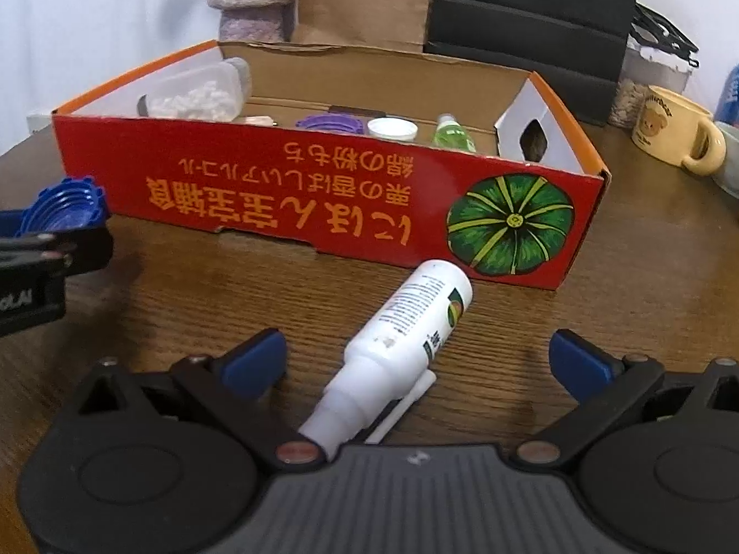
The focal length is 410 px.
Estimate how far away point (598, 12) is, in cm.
42.8
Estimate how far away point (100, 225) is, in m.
0.140
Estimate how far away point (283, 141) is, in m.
0.175
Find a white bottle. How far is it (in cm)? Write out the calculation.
Pixel: (386, 358)
Opposite edges: (359, 332), (416, 381)
Span in pixels = √((416 - 359)² + (381 - 332)²) = 75 px
Physical span ≈ 2.7 cm
Distance from the camera = focal length · physical span / span in pixels = 410 · 2.7 / 75 = 14.8 cm
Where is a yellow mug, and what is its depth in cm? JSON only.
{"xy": [674, 129], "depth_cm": 41.4}
